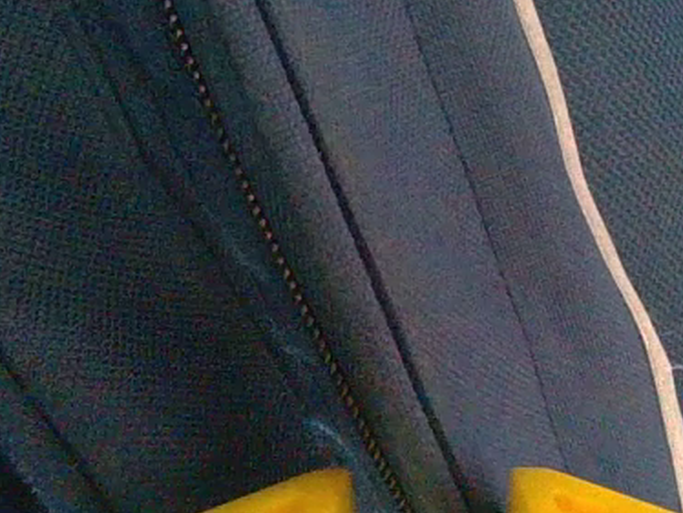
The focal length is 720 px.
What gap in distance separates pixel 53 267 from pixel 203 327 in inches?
0.83

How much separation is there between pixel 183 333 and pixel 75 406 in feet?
0.054

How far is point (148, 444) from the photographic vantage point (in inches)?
4.02

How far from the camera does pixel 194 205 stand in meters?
0.098

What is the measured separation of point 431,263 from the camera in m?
0.098

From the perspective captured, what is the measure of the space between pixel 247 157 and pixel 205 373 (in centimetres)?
3.6

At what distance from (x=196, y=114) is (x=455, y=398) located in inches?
1.94

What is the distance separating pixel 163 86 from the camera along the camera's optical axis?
3.51 inches

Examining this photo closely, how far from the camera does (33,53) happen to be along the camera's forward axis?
0.095 m

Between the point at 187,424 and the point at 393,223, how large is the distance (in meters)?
0.042

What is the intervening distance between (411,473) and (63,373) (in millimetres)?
46

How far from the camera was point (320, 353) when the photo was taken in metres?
0.091

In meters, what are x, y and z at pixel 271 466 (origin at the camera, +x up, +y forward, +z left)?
(-0.031, 0.110, 0.010)

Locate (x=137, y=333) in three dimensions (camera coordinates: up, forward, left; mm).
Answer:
(-10, 102, 28)

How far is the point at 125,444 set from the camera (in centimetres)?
10.0

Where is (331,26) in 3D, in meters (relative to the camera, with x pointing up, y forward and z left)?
(0.028, 0.087, 0.001)

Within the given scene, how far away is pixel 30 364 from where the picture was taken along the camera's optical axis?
0.310ft

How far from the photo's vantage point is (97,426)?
0.098 metres
